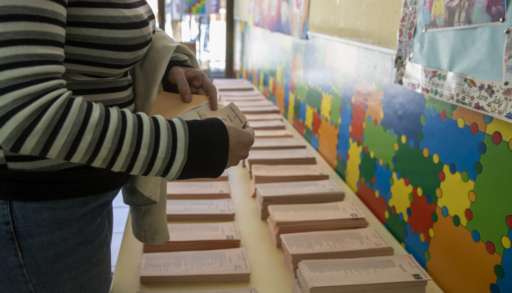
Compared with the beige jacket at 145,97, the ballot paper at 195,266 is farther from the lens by 0.16 m.
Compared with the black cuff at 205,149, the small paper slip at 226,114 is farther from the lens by 0.18 m.
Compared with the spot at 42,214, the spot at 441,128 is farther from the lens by 0.28 m.
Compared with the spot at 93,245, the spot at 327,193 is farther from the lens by 0.53 m.
